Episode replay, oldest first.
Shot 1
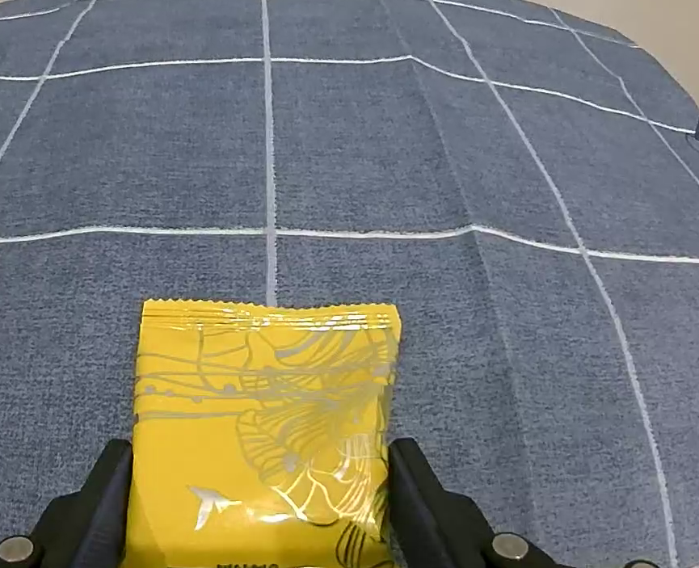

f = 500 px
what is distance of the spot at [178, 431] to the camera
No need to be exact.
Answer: about 4 in
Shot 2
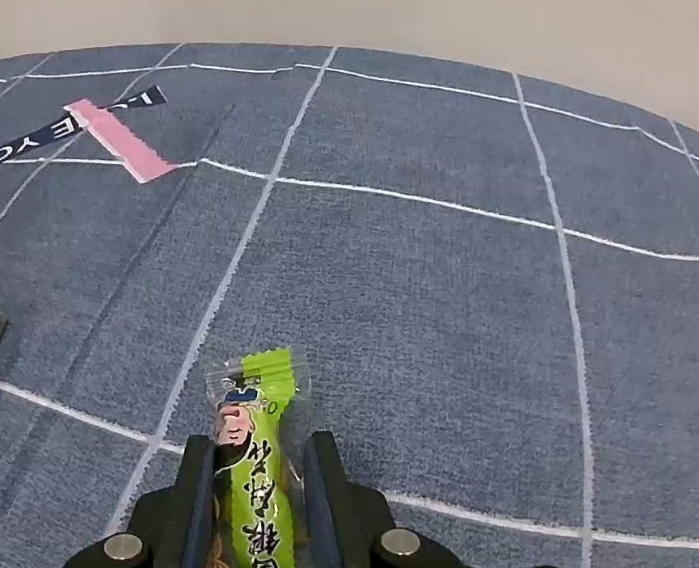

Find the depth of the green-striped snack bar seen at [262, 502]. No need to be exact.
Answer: about 4 in
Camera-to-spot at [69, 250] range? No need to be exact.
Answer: about 7 in
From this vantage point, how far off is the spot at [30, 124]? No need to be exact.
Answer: about 10 in
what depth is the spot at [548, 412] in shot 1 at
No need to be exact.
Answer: about 6 in
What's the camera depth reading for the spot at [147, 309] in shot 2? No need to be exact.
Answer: about 6 in
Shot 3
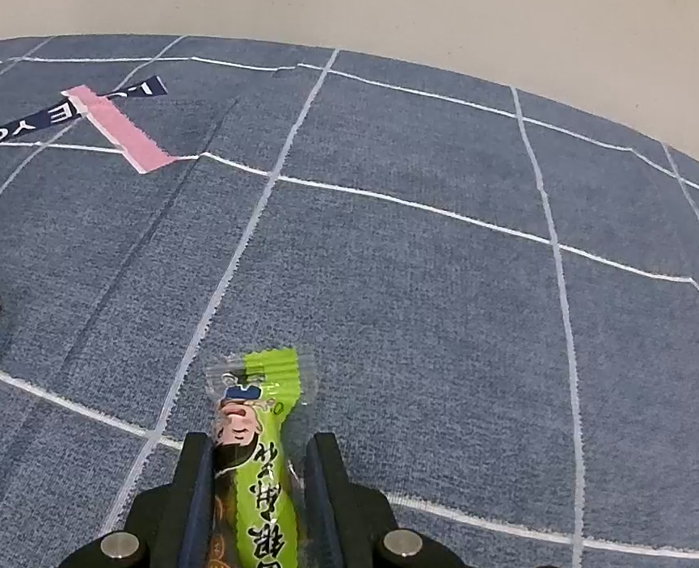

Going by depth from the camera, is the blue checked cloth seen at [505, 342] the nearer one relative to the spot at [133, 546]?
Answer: nope
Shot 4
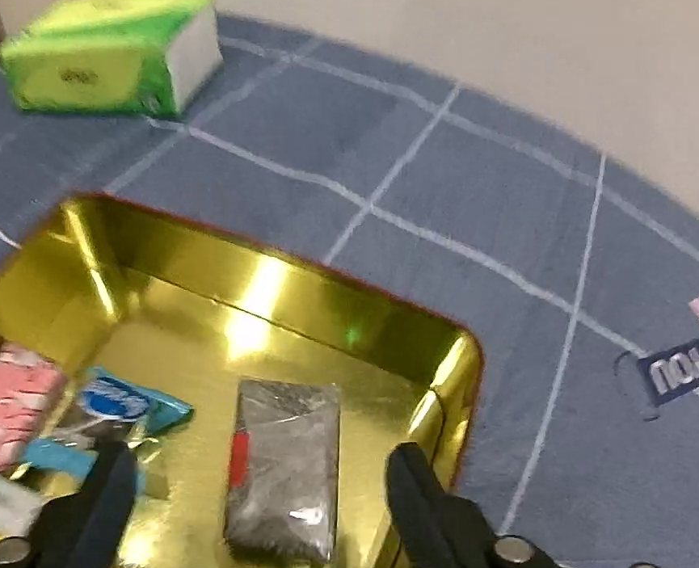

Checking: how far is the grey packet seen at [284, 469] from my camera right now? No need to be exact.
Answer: about 6 in
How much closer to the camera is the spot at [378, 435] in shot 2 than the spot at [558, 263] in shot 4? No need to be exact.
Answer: 5 in
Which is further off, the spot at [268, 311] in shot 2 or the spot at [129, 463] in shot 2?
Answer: the spot at [268, 311] in shot 2
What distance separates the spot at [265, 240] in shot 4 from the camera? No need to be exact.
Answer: about 10 in
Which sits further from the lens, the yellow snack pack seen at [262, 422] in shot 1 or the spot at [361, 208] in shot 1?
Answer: the spot at [361, 208] in shot 1
